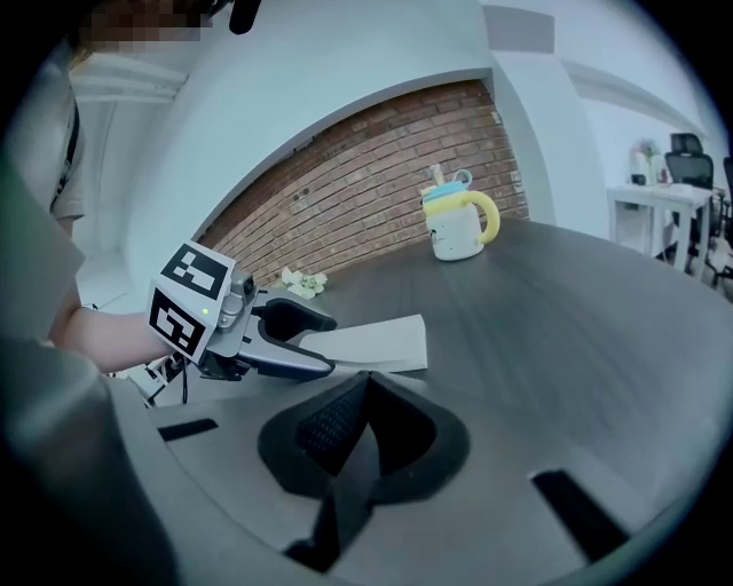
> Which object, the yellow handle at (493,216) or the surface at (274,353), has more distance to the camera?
the yellow handle at (493,216)
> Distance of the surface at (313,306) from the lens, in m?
0.233 metres
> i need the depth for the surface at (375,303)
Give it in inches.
12.7 inches
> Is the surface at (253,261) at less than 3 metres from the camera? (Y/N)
Y
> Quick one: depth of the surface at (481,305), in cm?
19.5 centimetres
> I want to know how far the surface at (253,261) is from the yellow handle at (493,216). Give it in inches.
51.1 inches
